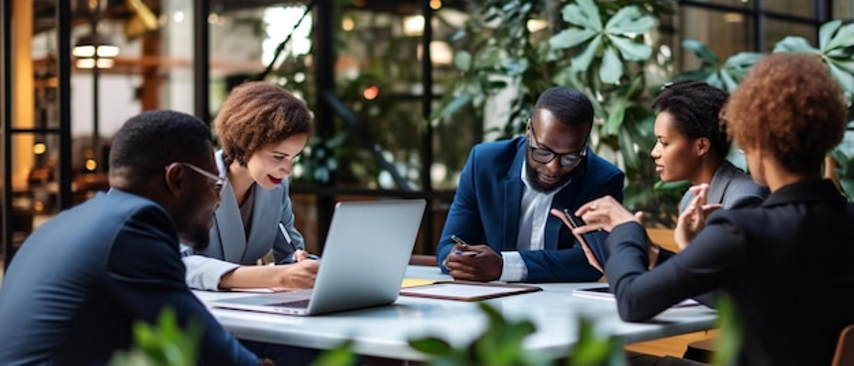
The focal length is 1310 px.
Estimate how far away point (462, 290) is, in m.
3.293
